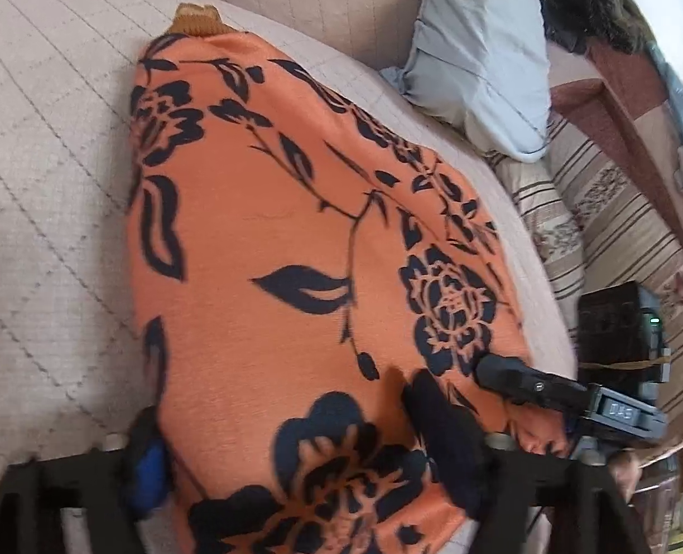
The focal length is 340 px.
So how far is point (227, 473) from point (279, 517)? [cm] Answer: About 1.9 cm.
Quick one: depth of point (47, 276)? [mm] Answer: About 86 mm.
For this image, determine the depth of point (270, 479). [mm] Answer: About 72 mm.
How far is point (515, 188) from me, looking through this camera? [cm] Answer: About 54.1 cm.
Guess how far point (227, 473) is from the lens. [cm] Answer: About 6.9 cm.
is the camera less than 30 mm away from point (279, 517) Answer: No.
